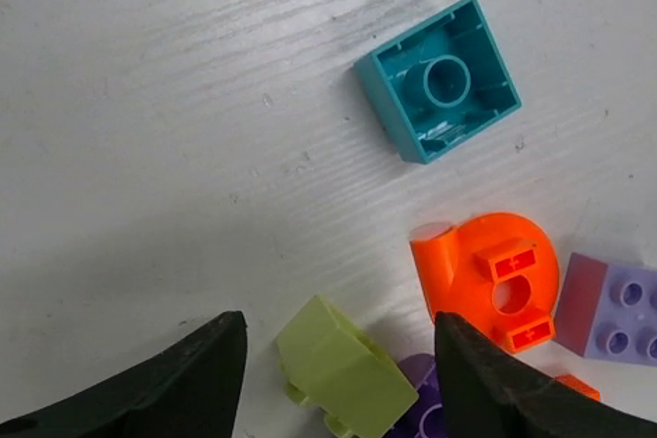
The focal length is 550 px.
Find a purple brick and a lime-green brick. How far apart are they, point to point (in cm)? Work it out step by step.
Purple brick: pixel (615, 312), depth ≈ 17.3 cm
Lime-green brick: pixel (340, 374), depth ≈ 14.0 cm
Difference in the image plane ≈ 8.7 cm
Depth difference = 17.3 - 14.0 = 3.3 cm
Distance = sqrt(difference in the image plane^2 + depth difference^2) = sqrt(8.7^2 + 3.3^2) = 9.3 cm
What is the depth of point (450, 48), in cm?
15.0
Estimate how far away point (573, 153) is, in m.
0.18
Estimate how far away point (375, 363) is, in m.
0.14
